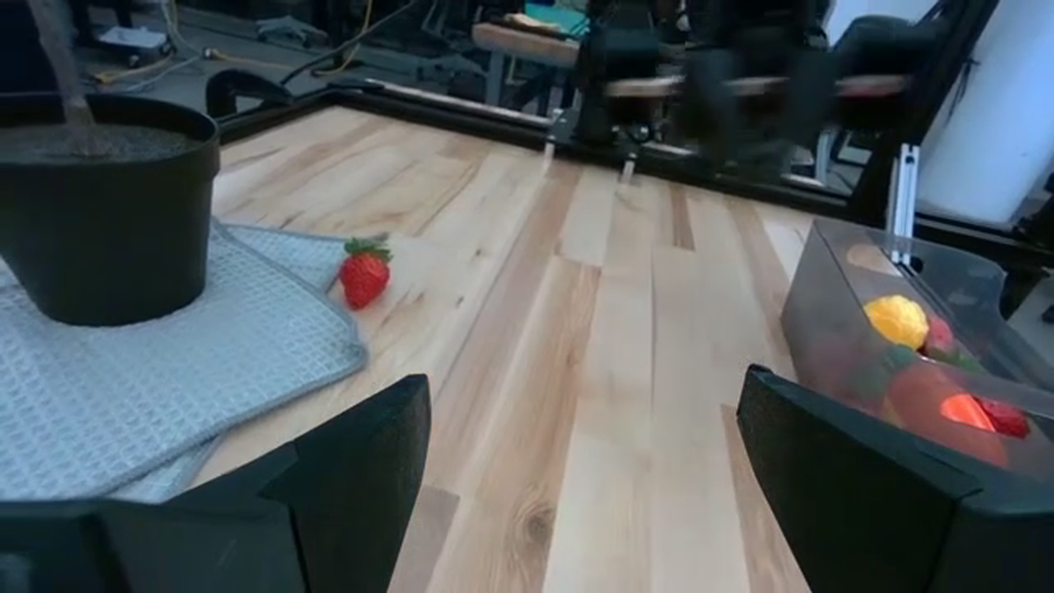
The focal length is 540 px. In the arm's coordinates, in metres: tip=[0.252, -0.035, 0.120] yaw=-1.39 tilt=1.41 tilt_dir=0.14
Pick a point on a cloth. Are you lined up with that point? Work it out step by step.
Cloth: pixel (149, 363)
Where the gripper would land if lowered vertically: below the picture
Offset right in the picture ≈ -0.188 m
Offset up in the picture ≈ 0.139 m
Picture right, in the arm's axes = (cos(yaw), sin(yaw)) = (cos(-1.39), sin(-1.39)) = (0.180, -0.984)
Picture up, in the arm's axes = (-sin(yaw), cos(yaw)) = (0.984, 0.180)
Move = offset right × picture right + offset up × picture up = -0.188 × (0.180, -0.984) + 0.139 × (0.984, 0.180) = (0.103, 0.210) m
New position = tip + move = (0.252, -0.035) + (0.103, 0.210) = (0.355, 0.175) m
Length of the move = √(0.103² + 0.210²) = 0.234 m
Lined up (within 0.02 m)? 0.234 ≥ 0.02, so no
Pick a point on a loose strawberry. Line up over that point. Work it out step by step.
Loose strawberry: pixel (364, 274)
Where the gripper would land if lowered vertically: below the picture
Offset right in the picture ≈ -0.103 m
Offset up in the picture ≈ 0.236 m
Picture right, in the arm's axes = (cos(yaw), sin(yaw)) = (cos(-1.39), sin(-1.39)) = (0.180, -0.984)
Picture up, in the arm's axes = (-sin(yaw), cos(yaw)) = (0.984, 0.180)
Move = offset right × picture right + offset up × picture up = -0.103 × (0.180, -0.984) + 0.236 × (0.984, 0.180) = (0.214, 0.144) m
New position = tip + move = (0.252, -0.035) + (0.214, 0.144) = (0.466, 0.109) m
Length of the move = √(0.214² + 0.144²) = 0.258 m
Lined up to begin with (within 0.02 m)? 0.258 ≥ 0.02, so no
